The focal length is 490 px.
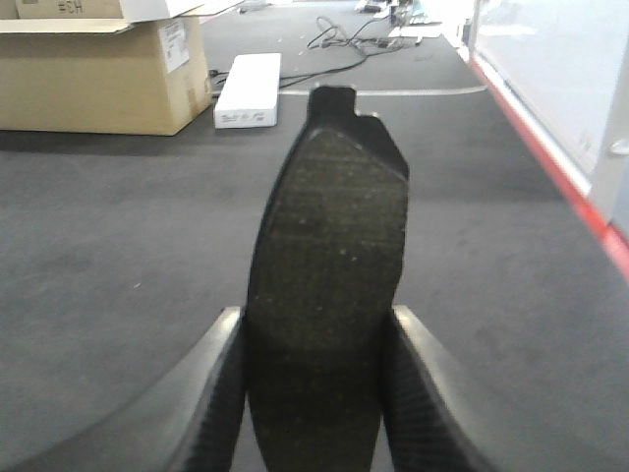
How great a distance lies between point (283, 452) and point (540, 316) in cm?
48.3

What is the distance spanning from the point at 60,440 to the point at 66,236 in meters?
0.371

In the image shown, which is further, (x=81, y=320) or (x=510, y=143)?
(x=510, y=143)

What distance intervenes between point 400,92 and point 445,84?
0.477ft

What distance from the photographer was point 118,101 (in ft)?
3.492

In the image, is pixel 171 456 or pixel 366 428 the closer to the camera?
pixel 171 456

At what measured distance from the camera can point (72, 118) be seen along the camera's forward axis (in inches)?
43.47

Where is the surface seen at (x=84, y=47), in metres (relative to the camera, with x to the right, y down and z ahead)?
(-0.470, -0.353, 1.009)

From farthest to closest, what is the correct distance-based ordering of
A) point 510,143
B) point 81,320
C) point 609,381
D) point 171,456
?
point 510,143, point 81,320, point 609,381, point 171,456

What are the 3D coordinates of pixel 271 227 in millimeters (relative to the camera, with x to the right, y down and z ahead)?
(-10, 2, 112)

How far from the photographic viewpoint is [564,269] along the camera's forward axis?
2.010ft

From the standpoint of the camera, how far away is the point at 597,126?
0.774 metres

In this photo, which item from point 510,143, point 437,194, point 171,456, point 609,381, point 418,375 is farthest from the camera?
point 510,143

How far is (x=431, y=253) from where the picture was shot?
65.4 centimetres

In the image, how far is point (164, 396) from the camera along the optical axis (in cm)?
8.4

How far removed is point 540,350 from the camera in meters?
0.497

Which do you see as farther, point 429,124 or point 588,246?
point 429,124

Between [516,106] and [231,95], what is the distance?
27.00 inches

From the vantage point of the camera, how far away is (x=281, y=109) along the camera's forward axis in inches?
48.38

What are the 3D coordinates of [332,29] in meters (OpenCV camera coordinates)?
(0.086, -0.861, 2.212)

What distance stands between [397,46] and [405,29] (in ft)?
1.238

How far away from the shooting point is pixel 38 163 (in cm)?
97.7

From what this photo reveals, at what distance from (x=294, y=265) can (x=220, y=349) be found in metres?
0.025
